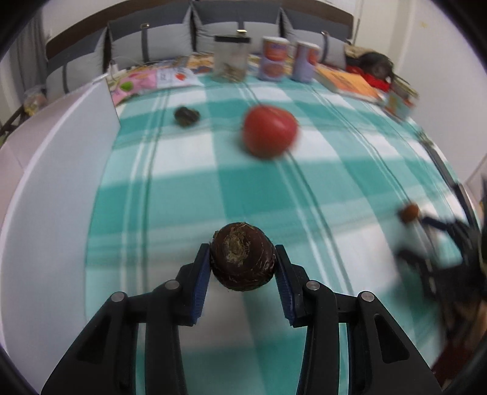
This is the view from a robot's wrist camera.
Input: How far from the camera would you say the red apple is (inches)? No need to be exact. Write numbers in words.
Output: seven inches
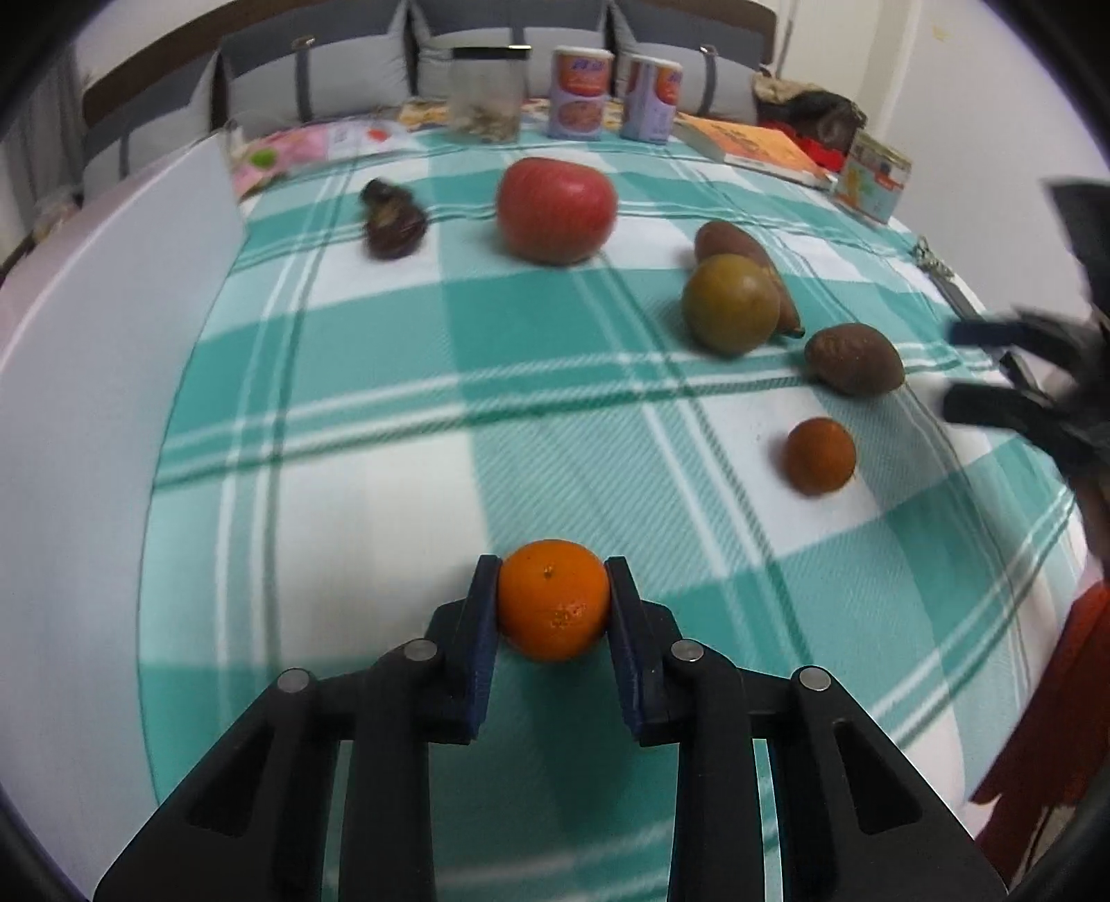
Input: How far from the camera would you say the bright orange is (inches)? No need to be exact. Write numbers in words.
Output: four inches
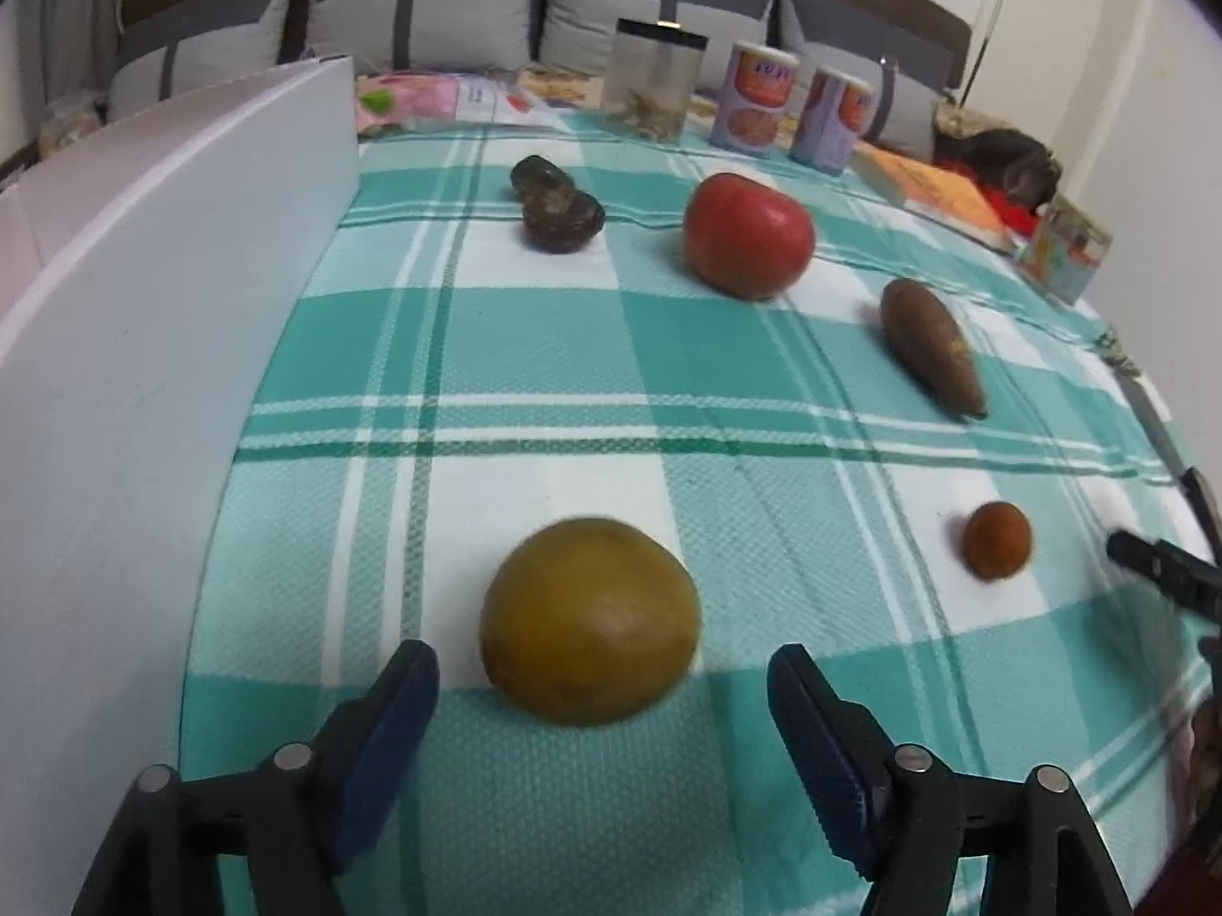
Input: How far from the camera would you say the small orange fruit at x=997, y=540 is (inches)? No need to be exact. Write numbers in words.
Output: six inches
